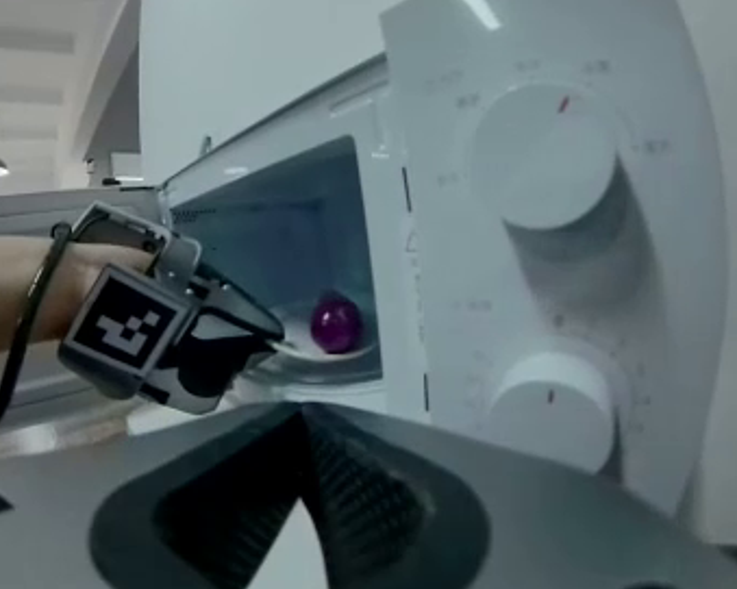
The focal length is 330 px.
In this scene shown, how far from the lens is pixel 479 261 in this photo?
105mm

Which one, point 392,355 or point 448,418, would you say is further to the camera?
point 392,355

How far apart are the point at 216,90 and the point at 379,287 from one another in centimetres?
94.4

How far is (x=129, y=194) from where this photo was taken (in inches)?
11.12

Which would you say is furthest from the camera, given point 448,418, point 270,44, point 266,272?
point 270,44

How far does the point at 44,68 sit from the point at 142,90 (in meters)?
4.068

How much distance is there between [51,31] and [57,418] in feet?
16.080

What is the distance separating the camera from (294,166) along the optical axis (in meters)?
0.196

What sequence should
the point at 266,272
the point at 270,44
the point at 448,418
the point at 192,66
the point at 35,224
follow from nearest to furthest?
the point at 448,418 → the point at 35,224 → the point at 266,272 → the point at 270,44 → the point at 192,66

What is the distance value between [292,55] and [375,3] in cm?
22.6

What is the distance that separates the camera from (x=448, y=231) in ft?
0.363

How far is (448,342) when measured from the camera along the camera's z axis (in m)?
0.122

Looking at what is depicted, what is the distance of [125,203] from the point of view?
0.914 ft

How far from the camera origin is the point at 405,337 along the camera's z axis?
16.7cm

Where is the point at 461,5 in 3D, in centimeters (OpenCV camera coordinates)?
(3.6, -9.3, 8.4)

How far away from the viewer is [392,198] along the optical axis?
151 millimetres

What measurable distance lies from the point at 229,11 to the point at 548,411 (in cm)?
109.9

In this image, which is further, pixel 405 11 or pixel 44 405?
pixel 44 405

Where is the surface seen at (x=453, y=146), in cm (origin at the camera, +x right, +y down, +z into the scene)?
(2.9, -4.7, 10.1)

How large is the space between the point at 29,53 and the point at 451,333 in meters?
5.486

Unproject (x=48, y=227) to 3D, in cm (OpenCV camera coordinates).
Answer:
(-30.9, -5.4, 22.3)

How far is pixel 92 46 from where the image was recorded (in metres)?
1.654

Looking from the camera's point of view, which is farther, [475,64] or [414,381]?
[414,381]
